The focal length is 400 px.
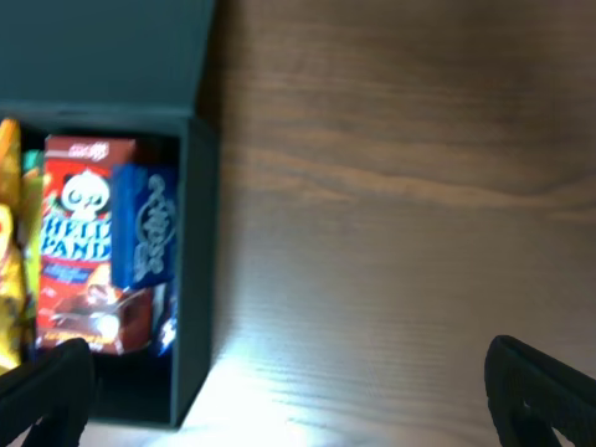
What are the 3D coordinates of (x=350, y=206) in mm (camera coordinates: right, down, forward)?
(39, -13, 301)

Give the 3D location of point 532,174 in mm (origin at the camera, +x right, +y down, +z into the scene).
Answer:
(171, -36, 299)

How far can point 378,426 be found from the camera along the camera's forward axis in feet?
1.013

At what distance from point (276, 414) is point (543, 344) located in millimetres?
207

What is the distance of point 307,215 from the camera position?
0.989ft

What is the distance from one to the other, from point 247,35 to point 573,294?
12.12 inches

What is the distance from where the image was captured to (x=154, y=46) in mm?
235

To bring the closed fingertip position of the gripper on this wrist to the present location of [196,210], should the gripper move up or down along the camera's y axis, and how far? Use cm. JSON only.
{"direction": "up", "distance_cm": 4.3}

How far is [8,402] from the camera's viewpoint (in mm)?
67

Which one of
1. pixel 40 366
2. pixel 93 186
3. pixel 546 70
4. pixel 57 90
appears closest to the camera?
pixel 40 366

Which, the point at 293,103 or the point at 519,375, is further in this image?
the point at 293,103

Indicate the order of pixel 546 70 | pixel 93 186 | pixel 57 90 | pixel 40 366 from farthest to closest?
1. pixel 546 70
2. pixel 93 186
3. pixel 57 90
4. pixel 40 366

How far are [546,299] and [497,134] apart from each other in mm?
128

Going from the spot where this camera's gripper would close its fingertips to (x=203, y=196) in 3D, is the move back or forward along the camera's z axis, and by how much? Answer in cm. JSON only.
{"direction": "forward", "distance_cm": 16.7}

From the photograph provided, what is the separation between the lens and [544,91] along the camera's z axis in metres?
0.297

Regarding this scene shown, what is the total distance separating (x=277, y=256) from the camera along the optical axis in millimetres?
303

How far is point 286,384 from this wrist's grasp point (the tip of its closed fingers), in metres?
0.230

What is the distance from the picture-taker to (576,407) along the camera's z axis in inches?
2.61

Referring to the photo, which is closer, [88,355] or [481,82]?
[88,355]

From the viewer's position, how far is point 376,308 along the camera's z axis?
304mm

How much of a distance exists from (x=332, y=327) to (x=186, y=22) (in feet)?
0.757

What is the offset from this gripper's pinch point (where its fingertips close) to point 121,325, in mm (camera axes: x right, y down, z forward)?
(-112, 33, 165)

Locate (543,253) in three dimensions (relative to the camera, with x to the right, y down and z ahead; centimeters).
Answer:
(18.1, 2.2, 30.2)

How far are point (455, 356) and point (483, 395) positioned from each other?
3.7cm

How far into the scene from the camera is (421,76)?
29.6 centimetres

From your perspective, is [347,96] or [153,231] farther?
[347,96]

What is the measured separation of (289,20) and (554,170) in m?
0.223
